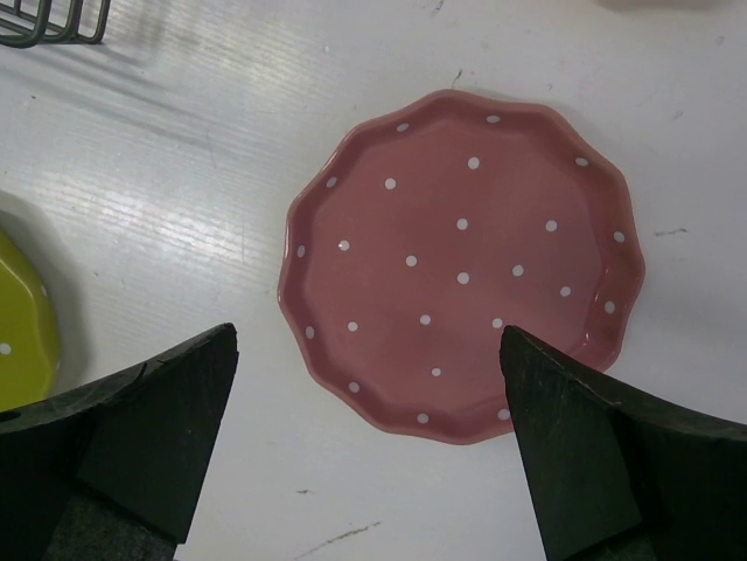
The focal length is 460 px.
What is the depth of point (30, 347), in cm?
28.0
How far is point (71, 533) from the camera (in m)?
0.074
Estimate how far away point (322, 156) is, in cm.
25.6
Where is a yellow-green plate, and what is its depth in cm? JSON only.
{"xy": [29, 339], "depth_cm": 27.9}
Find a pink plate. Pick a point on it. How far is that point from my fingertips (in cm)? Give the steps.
Where the fingertips would meet: pixel (366, 335), depth ≈ 14.9 cm
Pink plate: pixel (462, 216), depth ≈ 25.5 cm
Ahead = object depth − fingertip depth = 25.5 − 14.9 = 10.6 cm
Right of the fingertips ≈ 5.0 cm
Down from the fingertips ≈ -5.2 cm
Straight-line distance = √(ahead² + right² + down²) = √(10.6² + 5.0² + (-5.2)²) = 12.8 cm
